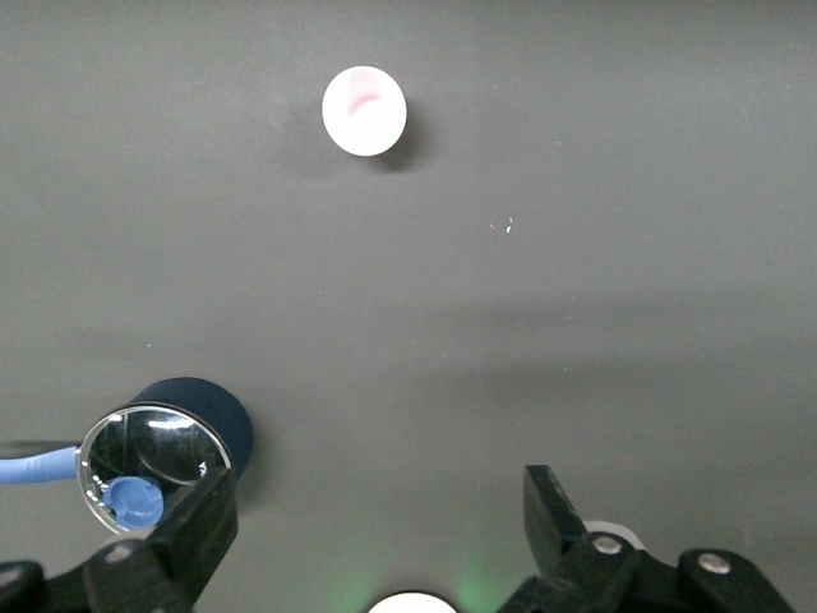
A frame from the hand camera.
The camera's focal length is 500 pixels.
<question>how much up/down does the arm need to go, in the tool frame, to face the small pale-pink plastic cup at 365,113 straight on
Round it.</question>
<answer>24 centimetres up</answer>
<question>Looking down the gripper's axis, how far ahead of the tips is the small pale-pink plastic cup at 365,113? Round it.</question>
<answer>38 centimetres</answer>
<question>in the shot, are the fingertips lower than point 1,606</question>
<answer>no</answer>
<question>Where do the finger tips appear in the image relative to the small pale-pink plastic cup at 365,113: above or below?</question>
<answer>below</answer>
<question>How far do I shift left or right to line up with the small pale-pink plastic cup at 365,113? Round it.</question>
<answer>4 centimetres left</answer>
